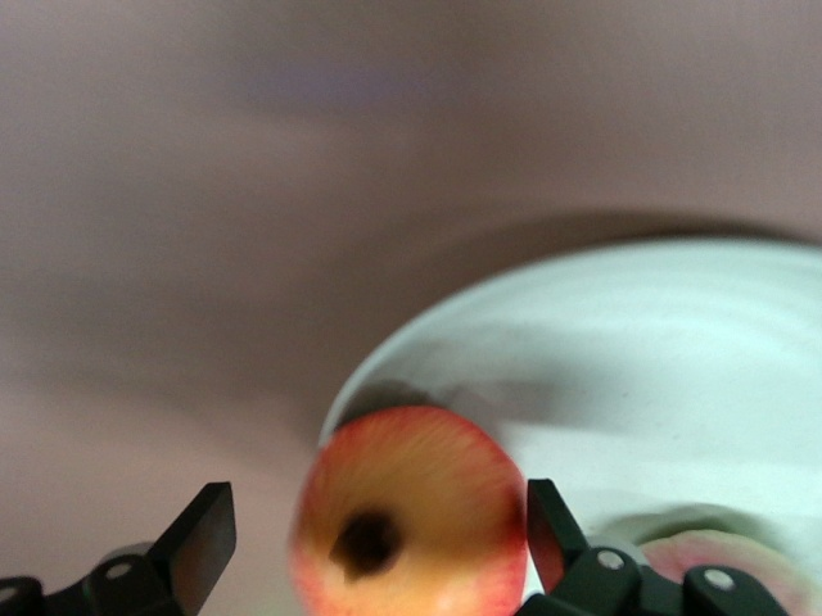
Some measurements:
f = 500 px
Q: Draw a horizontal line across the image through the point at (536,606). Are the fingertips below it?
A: No.
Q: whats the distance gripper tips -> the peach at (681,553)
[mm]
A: That's about 106 millimeters.
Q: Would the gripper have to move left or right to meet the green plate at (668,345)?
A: Going by the photo, right.
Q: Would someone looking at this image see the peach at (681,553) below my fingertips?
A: Yes.
